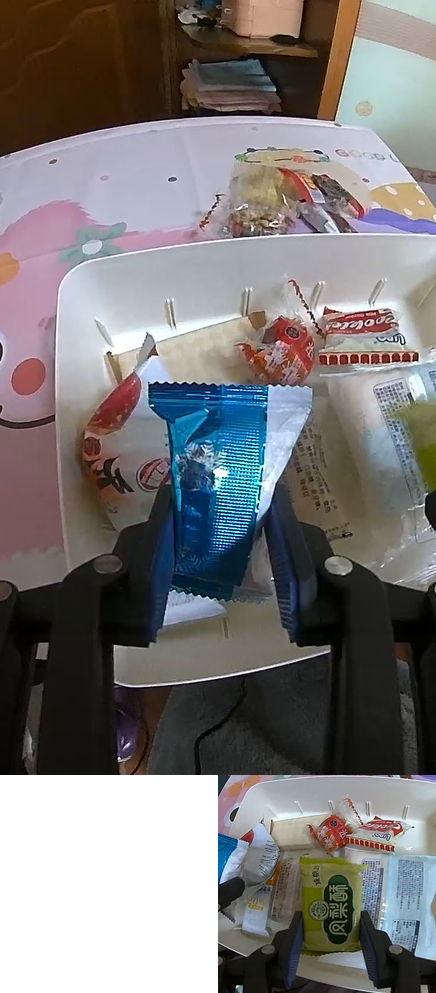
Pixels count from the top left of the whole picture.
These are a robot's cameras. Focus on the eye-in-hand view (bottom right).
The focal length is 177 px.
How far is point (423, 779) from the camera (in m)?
0.282
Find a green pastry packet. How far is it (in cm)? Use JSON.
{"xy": [330, 905], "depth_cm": 11.2}
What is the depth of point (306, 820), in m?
0.286
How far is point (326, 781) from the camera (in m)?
0.222
